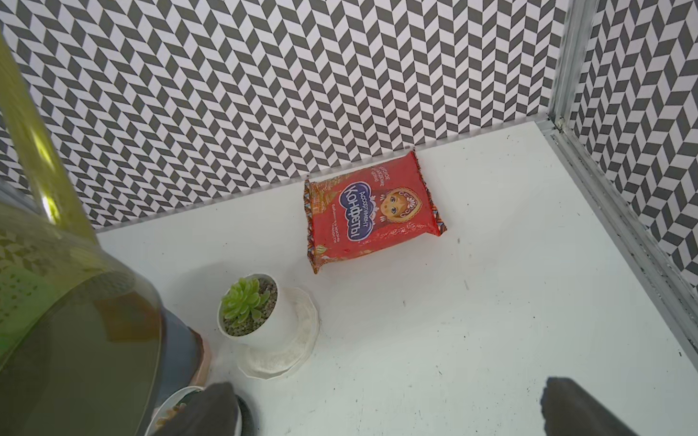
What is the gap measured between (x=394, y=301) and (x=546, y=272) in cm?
22.2

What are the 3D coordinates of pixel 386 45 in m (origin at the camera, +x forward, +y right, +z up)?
(0.532, 0.066, 0.273)

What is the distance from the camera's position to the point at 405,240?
523 millimetres

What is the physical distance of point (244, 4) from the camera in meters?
0.48

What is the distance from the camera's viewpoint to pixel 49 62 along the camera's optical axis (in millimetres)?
535

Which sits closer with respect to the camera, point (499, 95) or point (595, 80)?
point (595, 80)

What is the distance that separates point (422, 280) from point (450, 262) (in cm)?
5.2

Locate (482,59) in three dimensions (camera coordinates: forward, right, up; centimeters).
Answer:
(55.4, 24.1, 26.5)

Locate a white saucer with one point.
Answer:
(298, 344)

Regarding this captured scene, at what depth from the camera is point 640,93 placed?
1.420 ft

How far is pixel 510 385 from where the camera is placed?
0.39m

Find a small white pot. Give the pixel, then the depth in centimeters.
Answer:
(269,328), 43.6 centimeters

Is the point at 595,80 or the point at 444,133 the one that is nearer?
the point at 595,80

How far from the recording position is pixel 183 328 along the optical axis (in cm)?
49.7

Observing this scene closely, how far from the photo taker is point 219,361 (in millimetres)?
508

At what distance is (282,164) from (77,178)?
44.1 centimetres

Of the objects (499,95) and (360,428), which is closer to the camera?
(360,428)

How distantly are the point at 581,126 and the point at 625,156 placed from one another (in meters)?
0.12

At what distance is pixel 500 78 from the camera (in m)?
0.58
